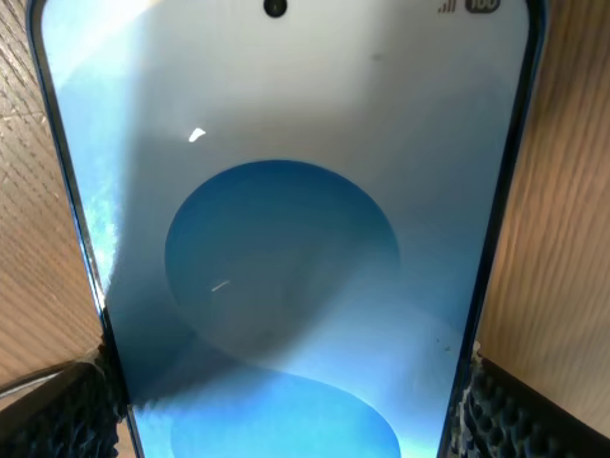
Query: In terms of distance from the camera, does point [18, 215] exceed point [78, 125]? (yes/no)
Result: yes
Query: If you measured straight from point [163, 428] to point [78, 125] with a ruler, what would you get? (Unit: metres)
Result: 0.070
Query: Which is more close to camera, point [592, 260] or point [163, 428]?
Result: point [163, 428]
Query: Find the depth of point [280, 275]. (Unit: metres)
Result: 0.076
